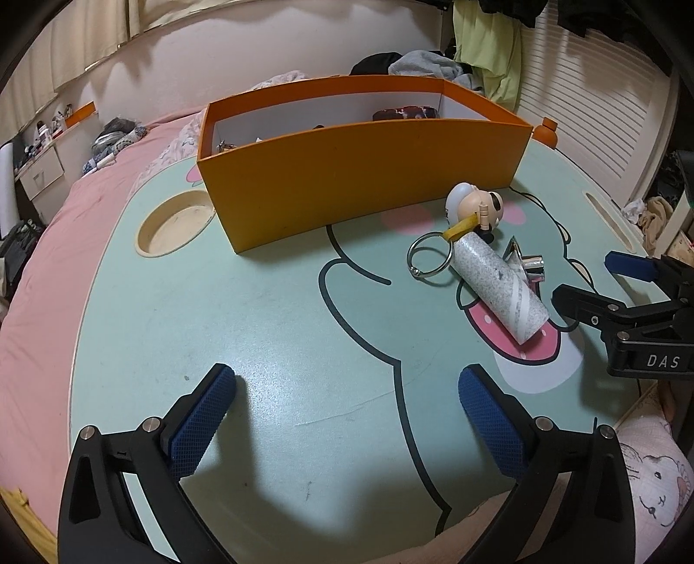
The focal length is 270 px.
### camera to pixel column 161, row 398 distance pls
10.5 centimeters.

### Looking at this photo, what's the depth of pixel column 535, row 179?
21.9 centimeters.

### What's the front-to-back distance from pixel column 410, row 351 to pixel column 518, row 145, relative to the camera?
4.1 centimeters.

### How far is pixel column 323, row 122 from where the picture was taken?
22.1 centimeters.

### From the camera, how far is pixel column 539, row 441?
5.1 centimeters.

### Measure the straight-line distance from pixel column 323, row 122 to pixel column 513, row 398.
25.8 centimeters.

